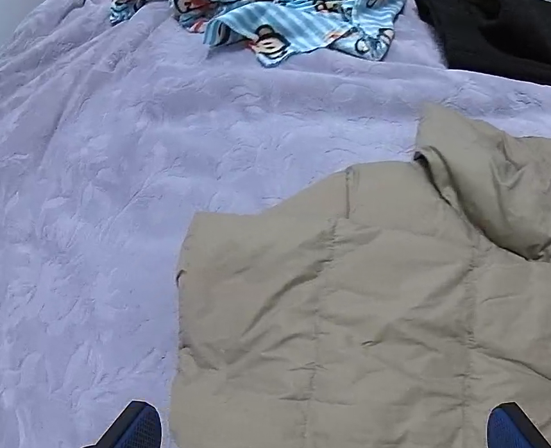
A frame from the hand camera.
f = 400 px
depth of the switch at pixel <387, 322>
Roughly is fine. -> can't see any switch
